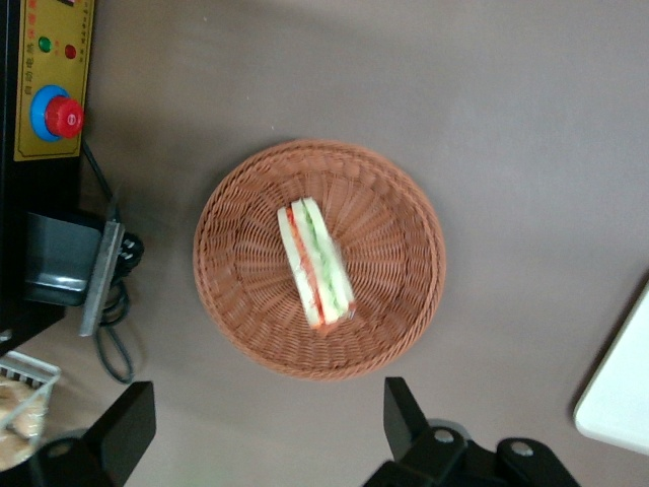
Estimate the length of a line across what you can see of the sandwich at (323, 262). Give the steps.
Actual size ≈ 5.3 cm
Edge pixels: (293, 272), (341, 257)
Size in the image = √((341 - 293)² + (272 - 257)²) = 50 px
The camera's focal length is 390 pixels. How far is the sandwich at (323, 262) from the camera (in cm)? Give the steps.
Distance from the camera = focal length × actual size / size in the image = 390 × 5.3 / 50 = 41.3 cm
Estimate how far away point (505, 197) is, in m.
0.47
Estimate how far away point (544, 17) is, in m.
0.42
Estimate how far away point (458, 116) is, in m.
0.45
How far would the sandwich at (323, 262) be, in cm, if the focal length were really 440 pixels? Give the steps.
Distance from the camera = focal length × actual size / size in the image = 440 × 5.3 / 50 = 46.6 cm
